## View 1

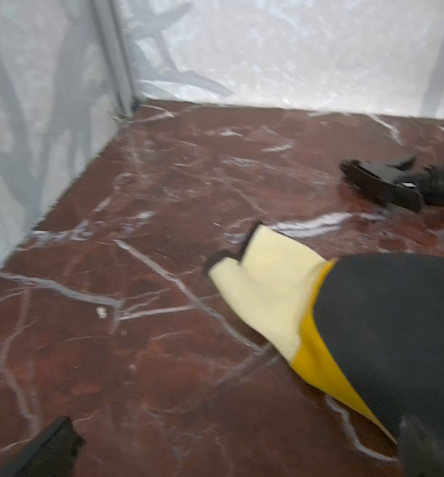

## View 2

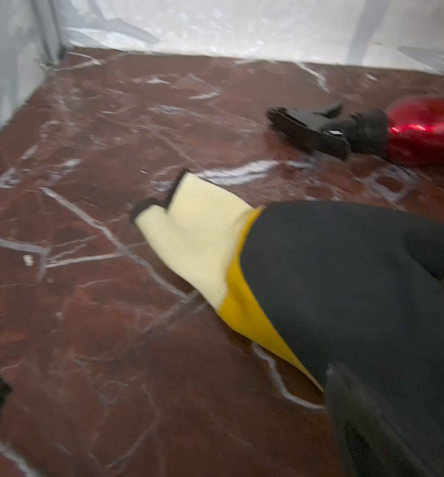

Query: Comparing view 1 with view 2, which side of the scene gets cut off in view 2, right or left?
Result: left
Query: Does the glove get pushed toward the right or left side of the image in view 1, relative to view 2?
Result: right
